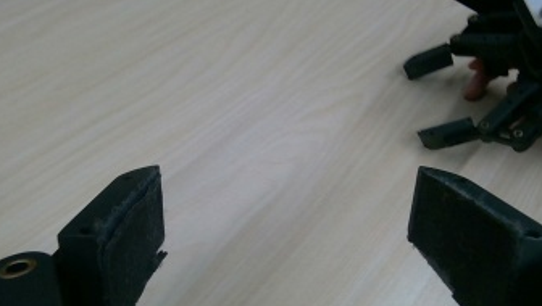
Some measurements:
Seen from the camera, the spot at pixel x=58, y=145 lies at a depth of 26.2 cm.
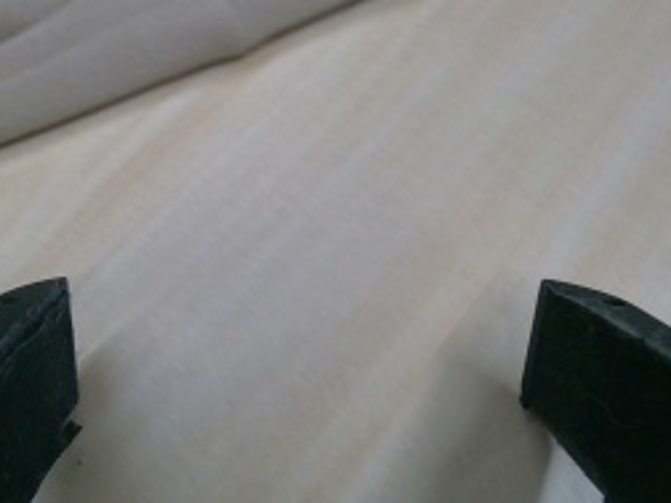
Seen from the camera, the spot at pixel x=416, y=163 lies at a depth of 13.6 cm.
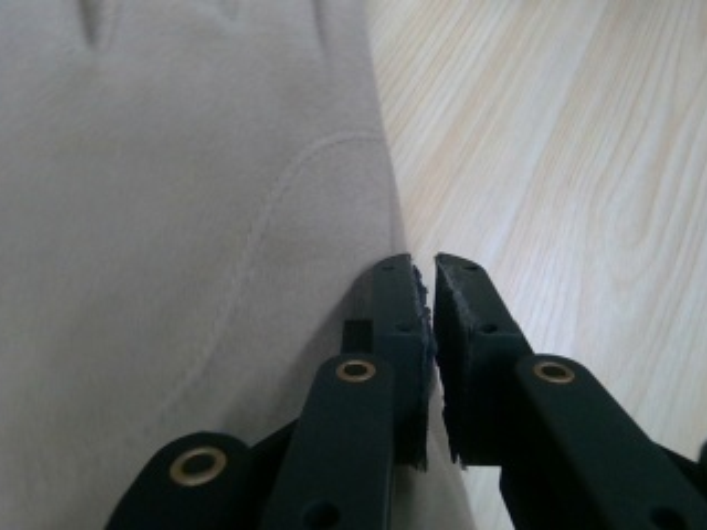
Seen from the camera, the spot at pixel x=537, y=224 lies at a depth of 13.9 cm.
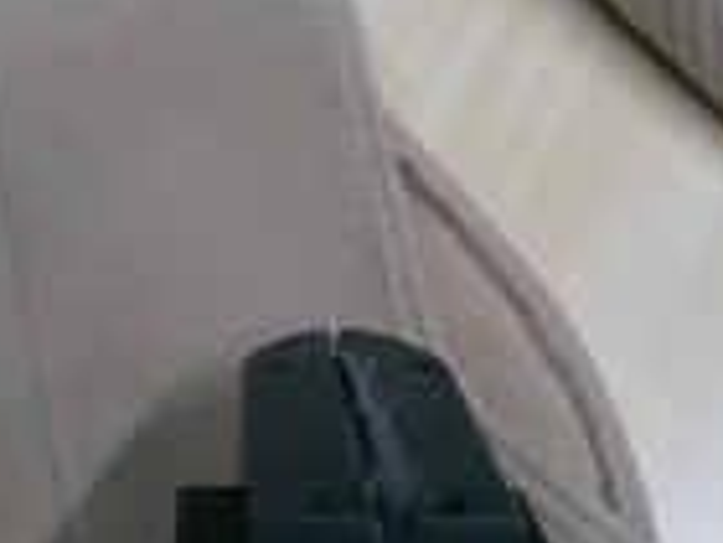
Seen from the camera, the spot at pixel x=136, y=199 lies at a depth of 11.3 cm.
